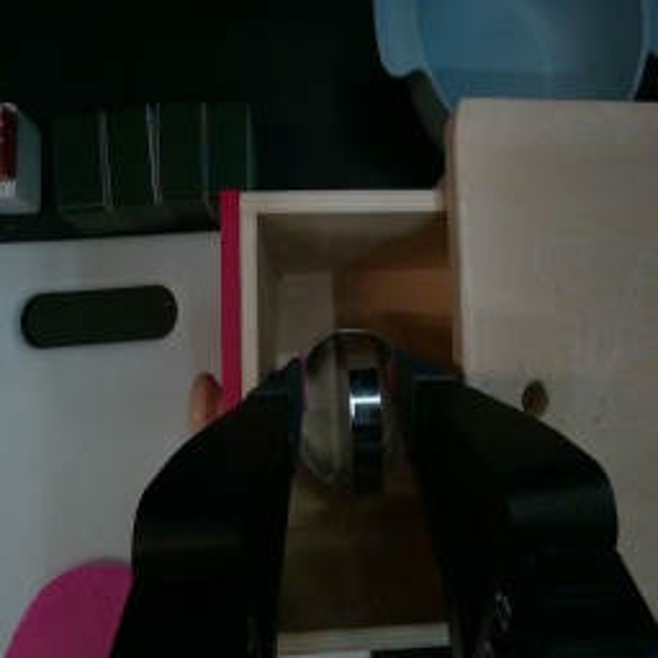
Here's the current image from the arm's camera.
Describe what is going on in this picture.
A black gripper holds a shiny, round object over an open wooden drawer with a red front. A white board with a slot-shaped hole lies to the left, and a light blue container sits at the top right. The scene is dimly lit, with a dark background.
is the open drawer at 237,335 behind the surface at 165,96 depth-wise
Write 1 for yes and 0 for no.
0
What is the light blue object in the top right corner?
A bowl-like container
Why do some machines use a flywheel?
A flywheel stores rotational energy and helps keep the machine's speed steady.
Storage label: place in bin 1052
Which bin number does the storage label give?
Bin 1052
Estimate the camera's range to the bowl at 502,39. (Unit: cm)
24.2cm
